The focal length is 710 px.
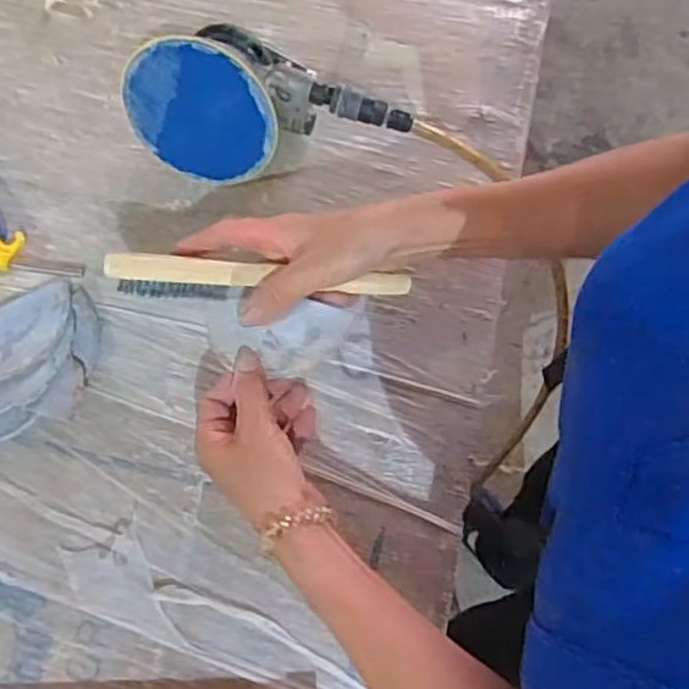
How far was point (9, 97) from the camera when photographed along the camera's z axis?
58.8cm

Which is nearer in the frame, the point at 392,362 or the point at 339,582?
the point at 339,582

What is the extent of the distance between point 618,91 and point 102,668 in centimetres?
143.0

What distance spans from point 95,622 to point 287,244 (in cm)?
28.4

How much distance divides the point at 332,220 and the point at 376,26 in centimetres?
26.0

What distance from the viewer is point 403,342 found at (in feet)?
1.774

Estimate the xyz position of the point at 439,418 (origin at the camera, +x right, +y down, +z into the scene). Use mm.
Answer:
(70, 55, 526)

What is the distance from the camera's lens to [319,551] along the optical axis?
399 mm

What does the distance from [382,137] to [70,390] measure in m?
0.315

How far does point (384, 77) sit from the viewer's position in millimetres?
605

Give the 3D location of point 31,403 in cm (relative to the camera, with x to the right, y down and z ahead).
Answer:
(-21.9, 4.1, 49.6)

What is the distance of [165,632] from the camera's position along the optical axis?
475 mm

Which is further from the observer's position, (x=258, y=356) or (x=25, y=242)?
(x=25, y=242)

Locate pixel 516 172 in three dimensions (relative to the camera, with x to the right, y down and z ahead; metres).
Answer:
(0.142, -0.142, 0.586)

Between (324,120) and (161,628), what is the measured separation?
15.97 inches

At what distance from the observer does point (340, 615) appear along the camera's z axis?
381mm

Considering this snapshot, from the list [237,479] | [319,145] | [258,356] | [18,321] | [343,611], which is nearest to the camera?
[343,611]

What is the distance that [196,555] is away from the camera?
0.489 metres

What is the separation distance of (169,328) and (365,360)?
0.496 feet

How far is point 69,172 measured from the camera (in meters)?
0.571

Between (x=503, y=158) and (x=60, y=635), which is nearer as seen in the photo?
(x=60, y=635)

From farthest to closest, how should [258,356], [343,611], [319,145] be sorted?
[319,145] > [258,356] > [343,611]

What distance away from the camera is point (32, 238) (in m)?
0.556
